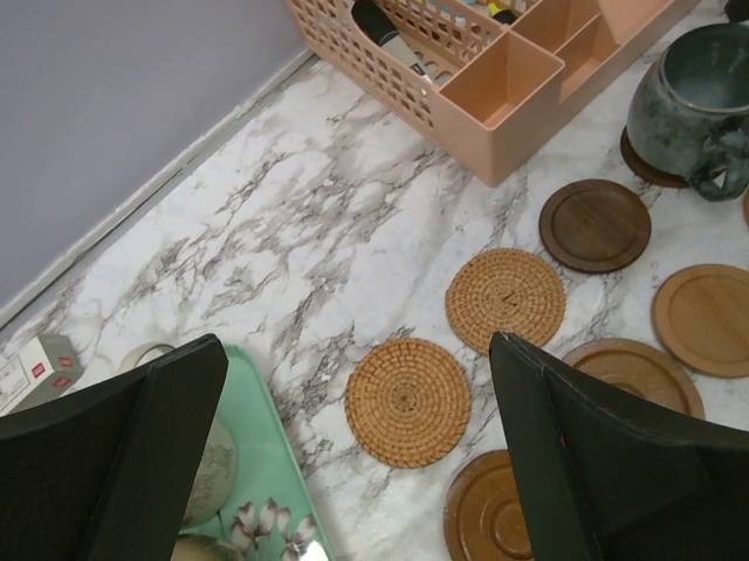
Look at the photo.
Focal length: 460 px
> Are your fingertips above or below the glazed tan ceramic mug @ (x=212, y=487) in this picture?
above
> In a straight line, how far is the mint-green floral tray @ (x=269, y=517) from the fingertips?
30.5 centimetres
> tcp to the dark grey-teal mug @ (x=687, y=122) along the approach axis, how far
21.4 centimetres
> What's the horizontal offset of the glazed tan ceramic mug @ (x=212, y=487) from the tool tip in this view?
left by 12.7 centimetres
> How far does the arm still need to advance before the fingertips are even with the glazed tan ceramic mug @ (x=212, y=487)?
3.1 centimetres
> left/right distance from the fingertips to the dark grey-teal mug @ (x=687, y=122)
right by 22.9 centimetres
